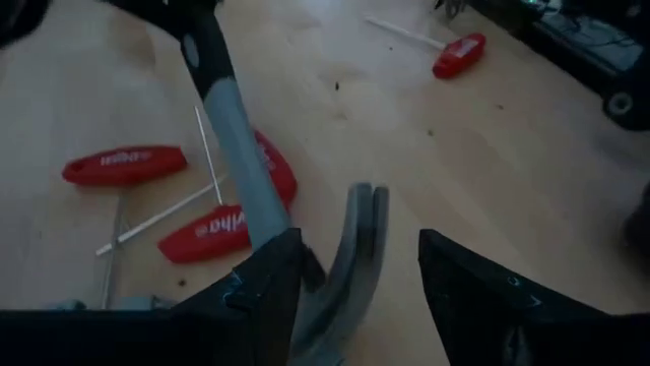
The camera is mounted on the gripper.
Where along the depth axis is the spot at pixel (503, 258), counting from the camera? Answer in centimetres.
About 19.5 cm.
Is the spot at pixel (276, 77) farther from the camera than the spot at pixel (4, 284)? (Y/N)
Y
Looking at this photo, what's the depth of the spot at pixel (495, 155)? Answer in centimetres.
Around 24.3 cm.
